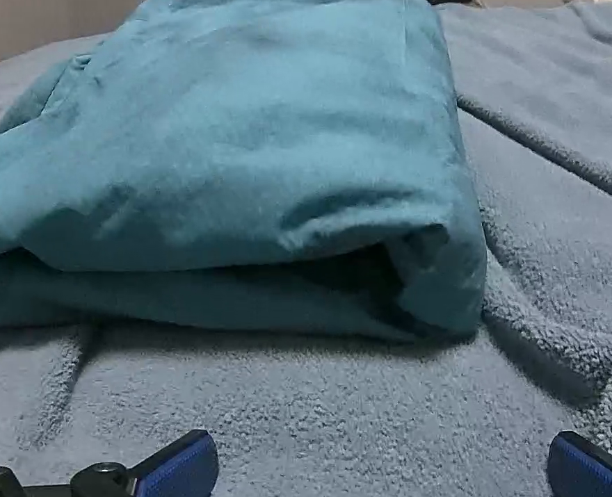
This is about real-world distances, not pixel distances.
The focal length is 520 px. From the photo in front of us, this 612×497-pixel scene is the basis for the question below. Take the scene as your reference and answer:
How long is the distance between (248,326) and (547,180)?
0.581 feet

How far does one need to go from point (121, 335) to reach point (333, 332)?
9.2cm

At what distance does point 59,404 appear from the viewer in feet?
0.585

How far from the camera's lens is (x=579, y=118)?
1.128ft

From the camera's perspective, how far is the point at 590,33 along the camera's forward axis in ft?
2.554

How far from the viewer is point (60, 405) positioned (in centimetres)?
17.8

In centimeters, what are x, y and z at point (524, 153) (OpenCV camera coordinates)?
(13.5, -6.3, 30.3)

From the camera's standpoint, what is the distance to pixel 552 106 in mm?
372

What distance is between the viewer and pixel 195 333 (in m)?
0.204

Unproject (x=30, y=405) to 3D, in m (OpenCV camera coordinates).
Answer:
(-0.111, 0.057, 0.177)

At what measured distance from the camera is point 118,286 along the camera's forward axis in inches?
8.10

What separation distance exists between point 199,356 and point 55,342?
0.232 ft

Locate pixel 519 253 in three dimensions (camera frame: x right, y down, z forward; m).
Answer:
(0.085, 0.001, 0.197)

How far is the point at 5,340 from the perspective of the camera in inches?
8.36

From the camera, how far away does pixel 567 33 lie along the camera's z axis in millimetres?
760
